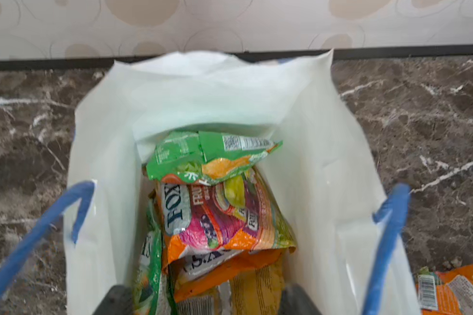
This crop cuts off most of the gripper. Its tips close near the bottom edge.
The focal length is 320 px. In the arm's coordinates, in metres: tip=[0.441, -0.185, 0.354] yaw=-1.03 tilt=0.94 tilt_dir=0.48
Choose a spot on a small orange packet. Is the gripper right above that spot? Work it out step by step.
Small orange packet: pixel (465, 294)
Spot straight below the gripper: (185, 295)
Gap right in the picture ≈ 0.335 m
Gap up in the picture ≈ -0.002 m
Picture right, in the arm's axes = (cos(yaw), sin(yaw)) = (cos(-1.03), sin(-1.03)) = (0.515, -0.857)
Picture up, in the arm's axes = (-sin(yaw), cos(yaw)) = (0.857, 0.515)
Move = gap right × picture right + gap up × picture up = 0.335 × (0.515, -0.857) + (-0.002) × (0.857, 0.515) = (0.171, -0.288) m
New position = tip + move = (0.441, -0.185) + (0.171, -0.288) = (0.612, -0.473) m
Distance to move = √(0.171² + (-0.288)²) = 0.335 m
Lined up (within 0.02 m)? 0.335 ≥ 0.02, so no
